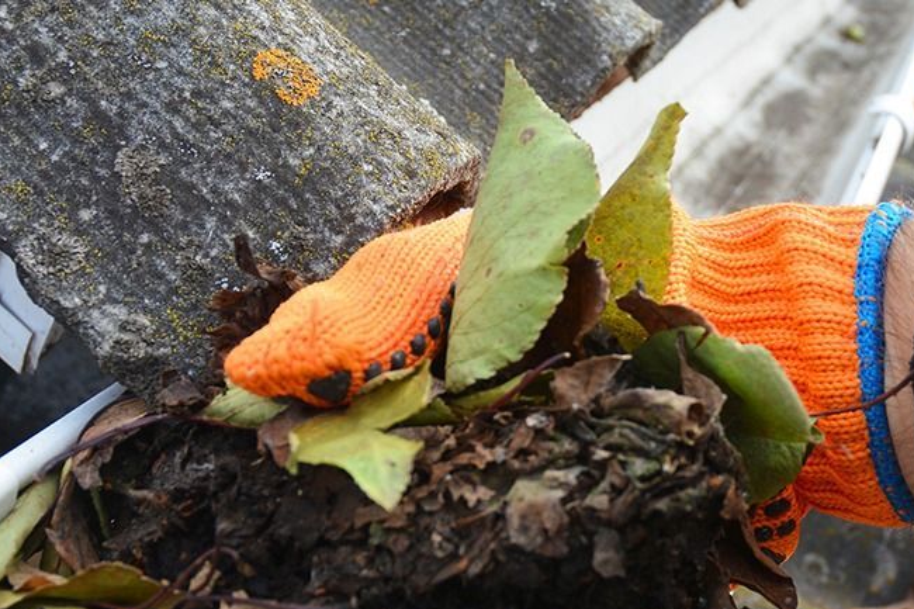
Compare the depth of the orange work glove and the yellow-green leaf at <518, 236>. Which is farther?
Farther: the orange work glove
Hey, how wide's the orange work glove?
Roughly 8.9 centimeters.
